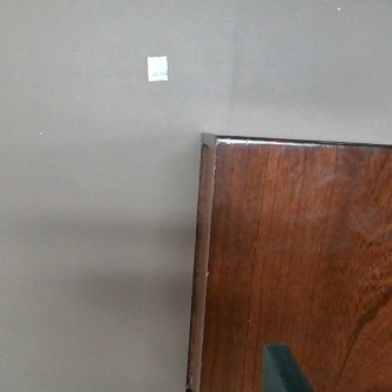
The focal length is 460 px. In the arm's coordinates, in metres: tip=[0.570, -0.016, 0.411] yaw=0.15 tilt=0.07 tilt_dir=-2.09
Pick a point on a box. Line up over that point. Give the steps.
Box: at (365, 295)
Going straight down, the gripper lands at: (163, 186)
Error right in the image ≈ 0.172 m
Error up in the image ≈ -0.061 m
Image right, in the arm's axes = (cos(yaw), sin(yaw)) = (cos(0.15), sin(0.15)) = (0.989, 0.149)
Image up, in the arm's axes = (-sin(yaw), cos(yaw)) = (-0.149, 0.989)
Move = error right · image right + error up · image up = 0.172 · (0.989, 0.149) + (-0.061) · (-0.149, 0.989) = (0.179, -0.035) m
Target = tip + move = (0.570, -0.016) + (0.179, -0.035) = (0.749, -0.051) m
Length of the move = √(0.179² + (-0.035)²) = 0.182 m
Lined up already (within 0.02 m)? 0.182 ≥ 0.02, so no
